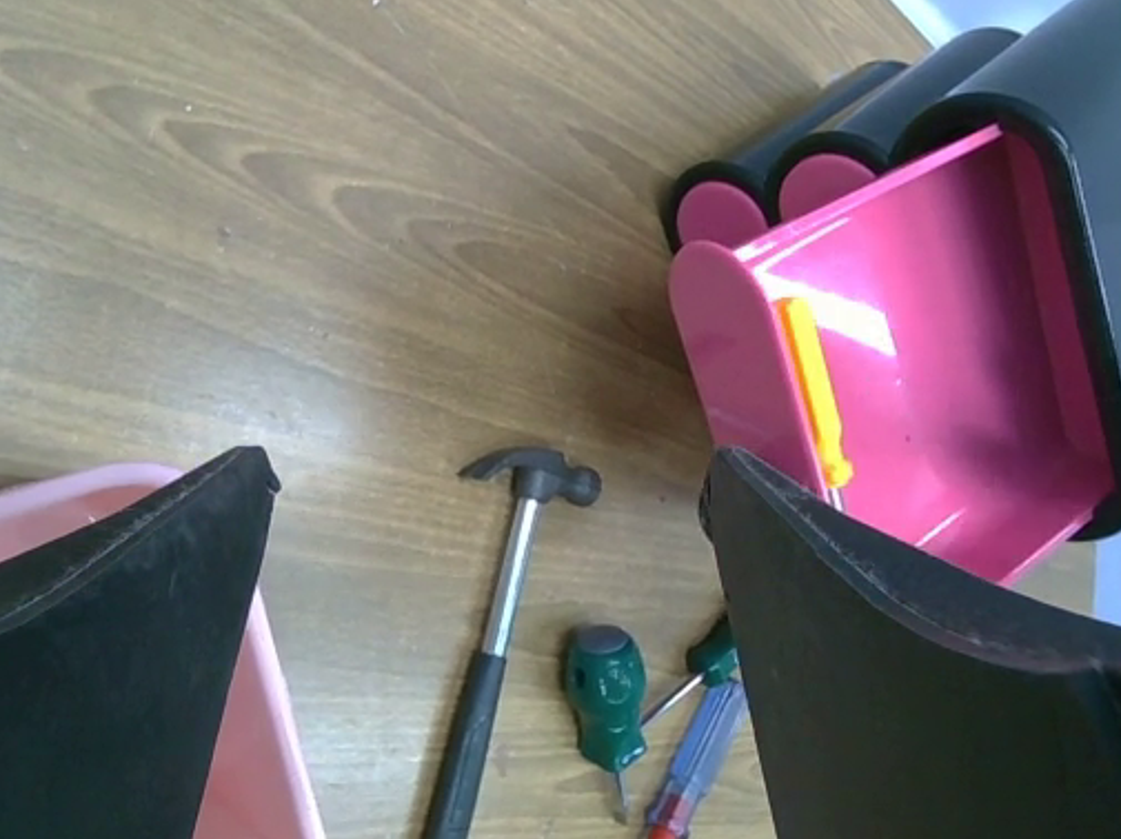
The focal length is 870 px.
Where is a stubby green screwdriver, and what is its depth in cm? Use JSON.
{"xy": [607, 678], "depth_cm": 36.3}
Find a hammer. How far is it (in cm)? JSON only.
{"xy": [542, 478], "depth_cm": 36.0}
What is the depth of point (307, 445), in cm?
31.1
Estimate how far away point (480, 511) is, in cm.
35.9
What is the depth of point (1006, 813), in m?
0.061
